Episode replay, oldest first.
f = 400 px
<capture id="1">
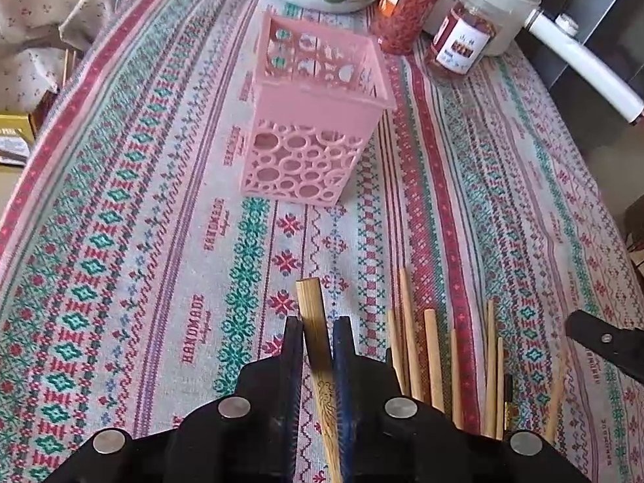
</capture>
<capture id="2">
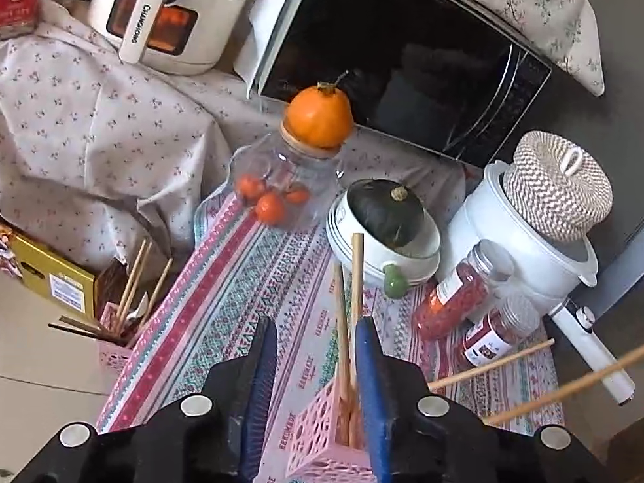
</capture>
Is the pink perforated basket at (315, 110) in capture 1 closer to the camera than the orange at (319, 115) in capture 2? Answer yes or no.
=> yes
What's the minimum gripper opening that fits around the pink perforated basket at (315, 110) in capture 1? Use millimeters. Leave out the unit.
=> 73
